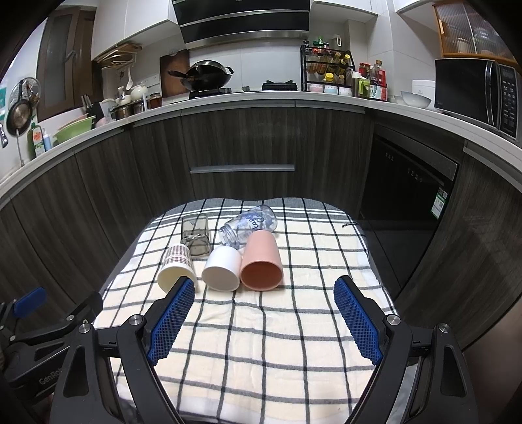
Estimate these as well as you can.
What would a ruler say the white cup at 220,274 is, lengthwise? [centimetres]
=> It measures roughly 8.3 cm.
Distance of the white cup at 220,274 from the lens? [centimetres]
=> Roughly 32.7 cm from the viewpoint.
